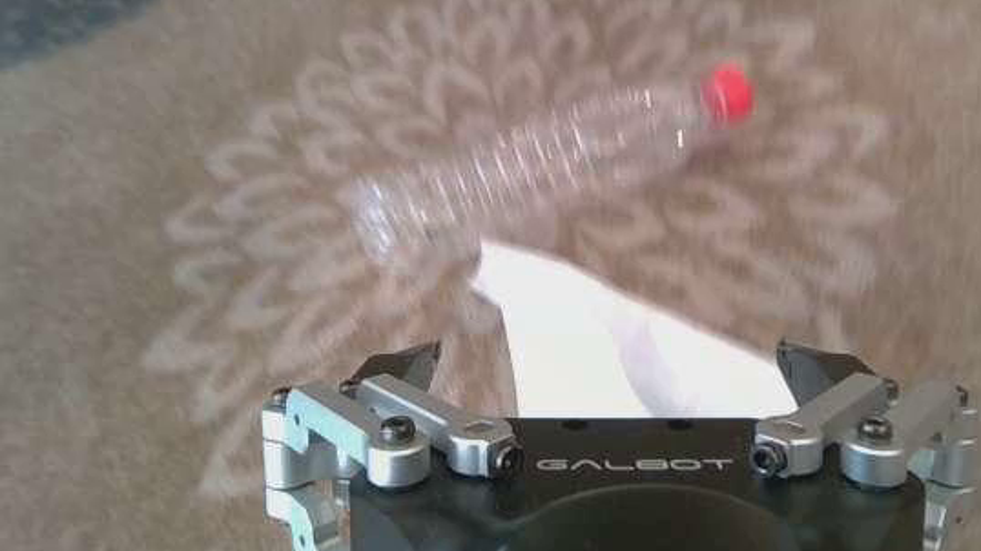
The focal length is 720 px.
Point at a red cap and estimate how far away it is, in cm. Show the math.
Location: (726, 92)
Opposite edges: (716, 70), (741, 120)
Apparent span = √((741 − 716)² + (120 − 70)²) = 56 px
Actual span ≈ 3.3 cm
Distance = focal length × actual span ÷ apparent span = 720 × 3.3 ÷ 56 = 42.4 cm
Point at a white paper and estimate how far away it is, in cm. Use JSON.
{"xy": [597, 353], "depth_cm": 34.3}
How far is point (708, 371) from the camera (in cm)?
32.8
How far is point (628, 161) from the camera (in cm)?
41.1
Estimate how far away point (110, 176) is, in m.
0.518
